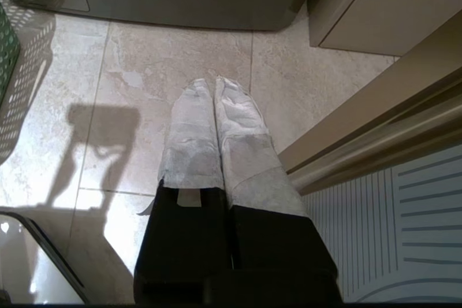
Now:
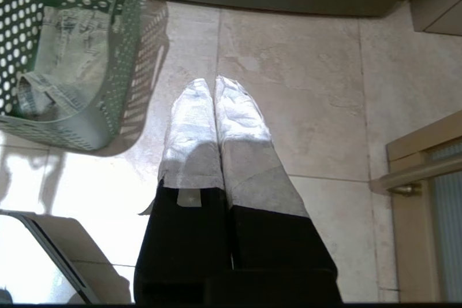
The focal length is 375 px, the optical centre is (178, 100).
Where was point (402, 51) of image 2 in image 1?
[295, 67]
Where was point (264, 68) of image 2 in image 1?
[147, 84]
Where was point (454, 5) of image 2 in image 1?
[336, 21]
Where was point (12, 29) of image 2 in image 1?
out of view
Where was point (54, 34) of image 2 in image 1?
out of view
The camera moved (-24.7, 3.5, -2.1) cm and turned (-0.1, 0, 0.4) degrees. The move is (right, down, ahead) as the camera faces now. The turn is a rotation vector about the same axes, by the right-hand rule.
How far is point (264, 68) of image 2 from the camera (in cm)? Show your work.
In image 1: (147, 84)
Lens distortion: small
With the camera's turn undone = (147, 84) rotated by (0.1, 0, -0.4) degrees = (147, 84)
Shift in x = 147 − 264 = -117 px
Pixels from centre = 147 − 178 = -31 px
Depth = (focal length × move right − pixels from centre × move ahead) ÷ shift = (375 × (-24.7) − (-31) × (-2.1)) ÷ (-117) = (-9262.5 − 65.1) ÷ (-117) = -9327.6 ÷ (-117) = 79.7 cm
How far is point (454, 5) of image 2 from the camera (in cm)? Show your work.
In image 1: (336, 21)
Lens distortion: too large to triangulate
Estimated depth ≈ 73.0 cm
